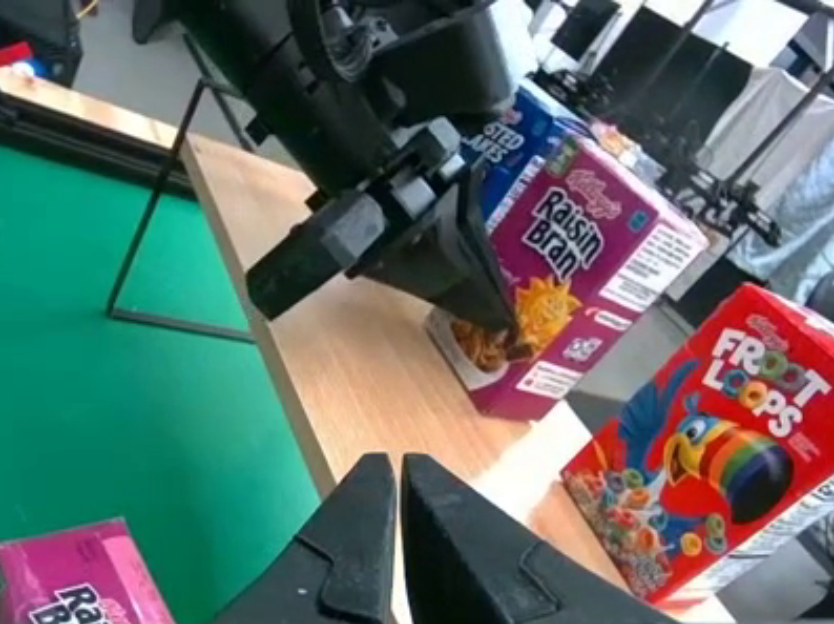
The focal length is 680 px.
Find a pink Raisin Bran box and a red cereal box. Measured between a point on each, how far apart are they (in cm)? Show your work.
Pink Raisin Bran box: at (61, 580), depth ≈ 18.7 cm
Red cereal box: at (776, 419), depth ≈ 24.8 cm
Offset across the image ≈ 24.0 cm
Depth offset = 24.8 − 18.7 = 6.1 cm
Total distance = √(offset across the image² + depth offset²) = √(24.0² + 6.1²) = 24.8 cm
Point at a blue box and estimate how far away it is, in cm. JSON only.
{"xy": [519, 139], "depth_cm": 36.2}
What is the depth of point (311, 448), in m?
0.256
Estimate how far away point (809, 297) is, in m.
3.544
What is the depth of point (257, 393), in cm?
50.7
